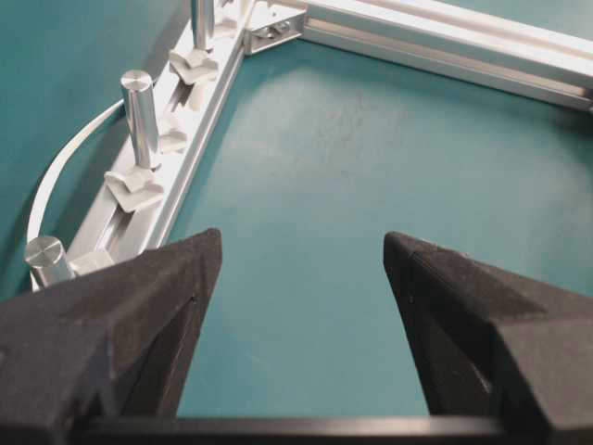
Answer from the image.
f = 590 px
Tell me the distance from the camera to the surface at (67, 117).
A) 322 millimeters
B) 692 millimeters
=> A
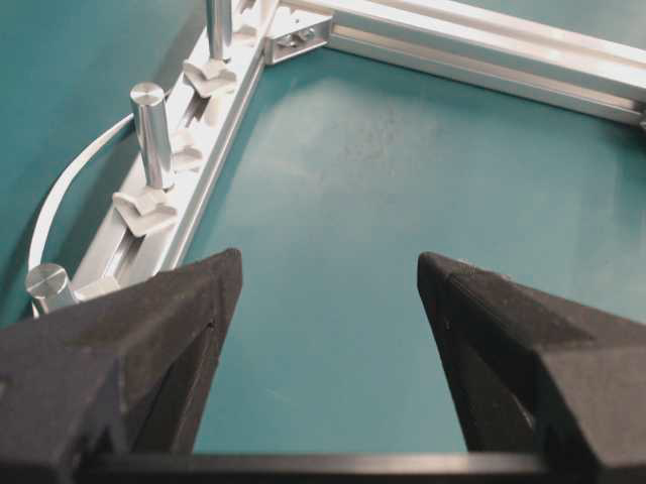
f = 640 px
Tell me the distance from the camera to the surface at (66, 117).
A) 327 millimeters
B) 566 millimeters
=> A
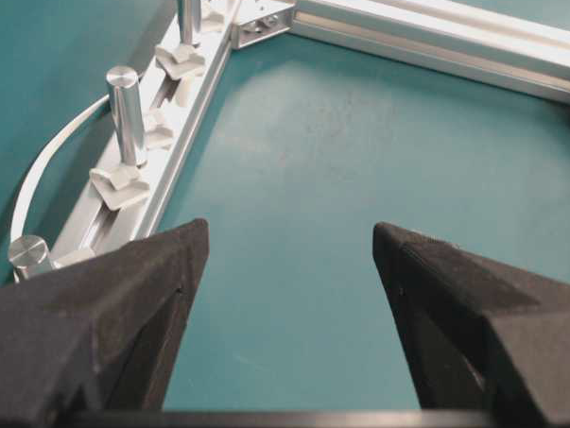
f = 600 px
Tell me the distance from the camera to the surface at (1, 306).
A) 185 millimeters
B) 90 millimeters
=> B
